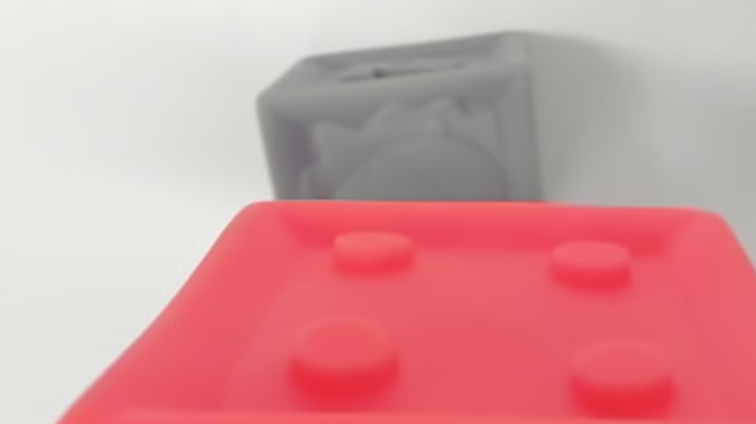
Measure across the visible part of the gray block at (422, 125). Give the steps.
Physical size ≈ 5.4 cm
Edge pixels: (265, 141), (531, 114)
Apparent size = √((531 − 265)² + (141 − 114)²) = 267 px
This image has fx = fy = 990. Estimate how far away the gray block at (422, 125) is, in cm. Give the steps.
Depth = focal length × physical size ÷ apparent size = 990 × 5.4 ÷ 267 = 20.0 cm
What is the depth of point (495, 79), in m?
0.20
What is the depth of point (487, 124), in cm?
19.9
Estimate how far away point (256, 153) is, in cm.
25.4
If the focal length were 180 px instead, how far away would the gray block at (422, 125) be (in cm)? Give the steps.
Depth = focal length × physical size ÷ apparent size = 180 × 5.4 ÷ 267 = 3.6 cm
